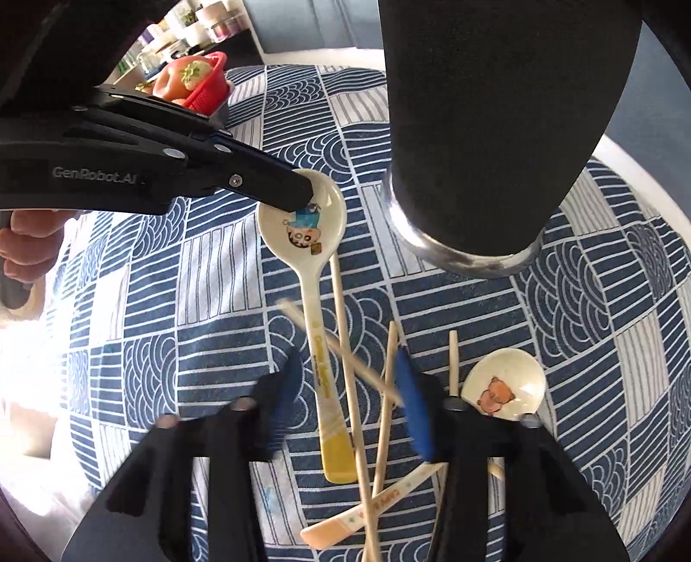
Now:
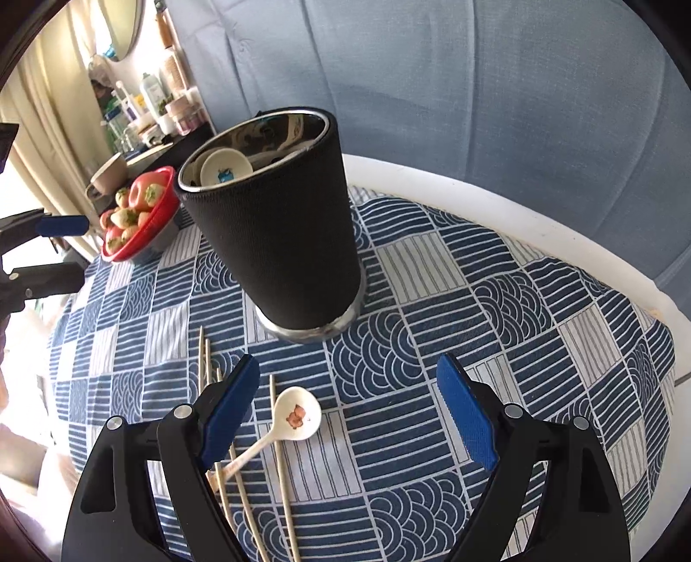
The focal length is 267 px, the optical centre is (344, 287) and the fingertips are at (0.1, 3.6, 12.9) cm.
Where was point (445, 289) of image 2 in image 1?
[607, 228]
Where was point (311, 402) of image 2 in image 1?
[530, 367]
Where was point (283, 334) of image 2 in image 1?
[458, 261]
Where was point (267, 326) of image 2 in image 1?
[428, 248]
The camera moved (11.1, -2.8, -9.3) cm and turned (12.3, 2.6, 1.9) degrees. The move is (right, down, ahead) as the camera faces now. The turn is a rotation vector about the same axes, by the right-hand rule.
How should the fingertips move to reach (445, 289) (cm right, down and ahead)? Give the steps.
Same point in image 1: (607, 228)
Lens distortion: too large to triangulate
Depth ≈ 24.1 cm
Right of the camera ≈ 9.7 cm
Down from the camera ≈ 0.2 cm
From the fingertips = (right, down, depth) - fingertips = (9.7, 0.2, 24.1) - (0.1, 3.6, 12.9) = (9.6, -3.4, 11.2) cm
Between the fingers? no
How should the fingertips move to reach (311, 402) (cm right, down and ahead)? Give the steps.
Same point in image 1: (530, 367)
Lens distortion: too large to triangulate
Depth ≈ 18.7 cm
Right of the camera ≈ -2.5 cm
Down from the camera ≈ 8.7 cm
From the fingertips = (right, down, depth) - fingertips = (-2.5, 8.7, 18.7) - (0.1, 3.6, 12.9) = (-2.6, 5.1, 5.8) cm
Between the fingers? no
